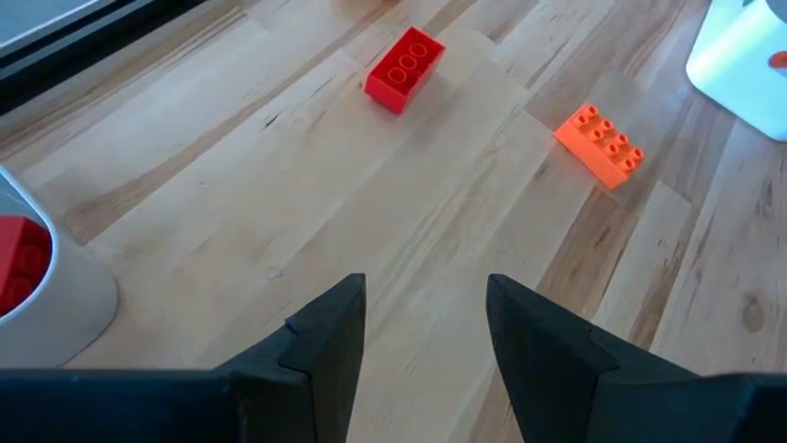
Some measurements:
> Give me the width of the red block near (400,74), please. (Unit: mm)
My estimate is 35 mm.
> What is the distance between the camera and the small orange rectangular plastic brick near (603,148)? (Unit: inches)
The small orange rectangular plastic brick near (603,148) sits about 12.0 in away.
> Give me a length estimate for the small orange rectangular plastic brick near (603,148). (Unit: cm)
Maybe 6.3 cm.
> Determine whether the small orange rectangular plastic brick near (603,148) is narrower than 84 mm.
Yes
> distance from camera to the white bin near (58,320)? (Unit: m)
Estimated at 0.153 m.
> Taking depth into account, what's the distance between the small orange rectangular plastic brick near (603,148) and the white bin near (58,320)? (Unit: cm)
34.2 cm or so.
